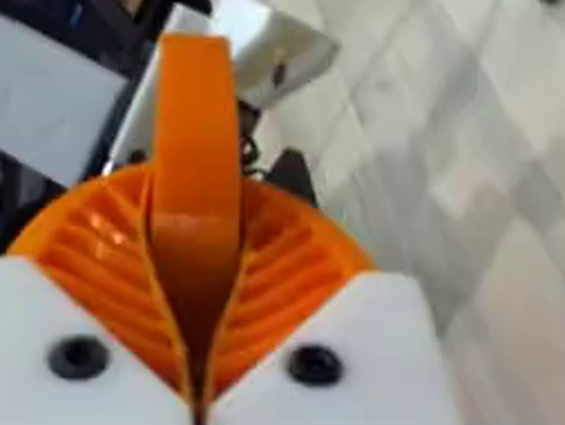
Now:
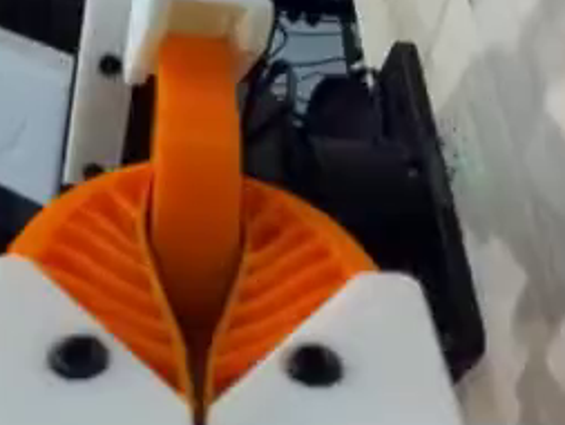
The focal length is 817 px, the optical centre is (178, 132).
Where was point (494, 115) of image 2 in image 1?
[380, 202]
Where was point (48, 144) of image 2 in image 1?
[87, 140]
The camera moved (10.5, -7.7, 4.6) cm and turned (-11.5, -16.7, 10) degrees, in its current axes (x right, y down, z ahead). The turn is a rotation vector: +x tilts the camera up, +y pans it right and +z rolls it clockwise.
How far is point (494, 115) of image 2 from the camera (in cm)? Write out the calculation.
Match in image 1: (380, 202)
Lens distortion: small
With the camera's turn undone = (380, 202) rotated by (11.5, 16.7, -10) degrees = (659, -29)
Disparity in x = 659 − 494 = 165 px
Pixels from centre = 659 − 178 = 481 px
Depth = (focal length × move right − pixels from centre × move ahead) ÷ disparity = (817 × 10.5 − 481 × 4.6) ÷ 165 = (8578.5 − 2212.6) ÷ 165 = 6365.9 ÷ 165 = 38.6 cm
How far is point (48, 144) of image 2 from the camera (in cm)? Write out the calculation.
Match in image 1: (87, 140)
Lens distortion: small
With the camera's turn undone = (87, 140) rotated by (11.5, 16.7, -10) degrees = (315, -32)
Disparity in x = 315 − 48 = 267 px
Pixels from centre = 315 − 178 = 137 px
Depth = (focal length × move right − pixels from centre × move ahead) ÷ disparity = (817 × 10.5 − 137 × 4.6) ÷ 267 = (8578.5 − 630.2) ÷ 267 = 7948.3 ÷ 267 = 29.8 cm
